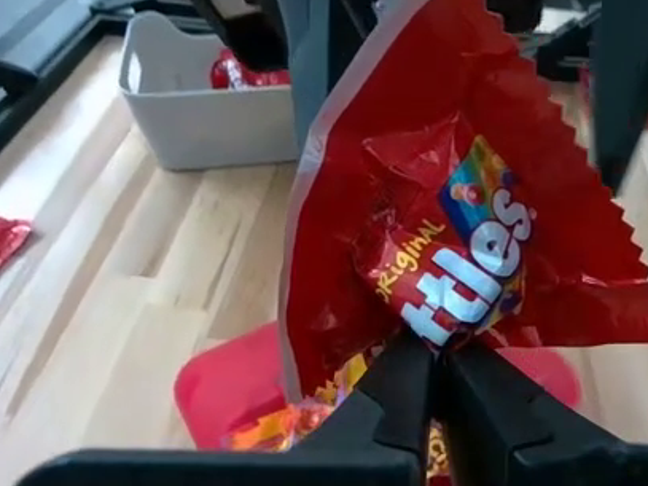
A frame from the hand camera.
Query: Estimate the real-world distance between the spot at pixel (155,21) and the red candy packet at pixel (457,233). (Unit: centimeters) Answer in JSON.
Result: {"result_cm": 48.4}
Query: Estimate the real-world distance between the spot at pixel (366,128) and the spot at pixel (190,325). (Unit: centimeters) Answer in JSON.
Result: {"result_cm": 29.8}
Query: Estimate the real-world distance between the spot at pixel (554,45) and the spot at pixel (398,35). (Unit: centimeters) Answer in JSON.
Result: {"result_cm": 54.6}
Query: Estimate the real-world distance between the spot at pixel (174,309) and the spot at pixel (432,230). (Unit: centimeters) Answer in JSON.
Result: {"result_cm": 31.2}
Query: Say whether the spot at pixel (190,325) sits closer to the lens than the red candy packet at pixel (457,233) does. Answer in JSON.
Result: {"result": false}
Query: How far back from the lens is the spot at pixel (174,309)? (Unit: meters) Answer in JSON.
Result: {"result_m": 0.379}
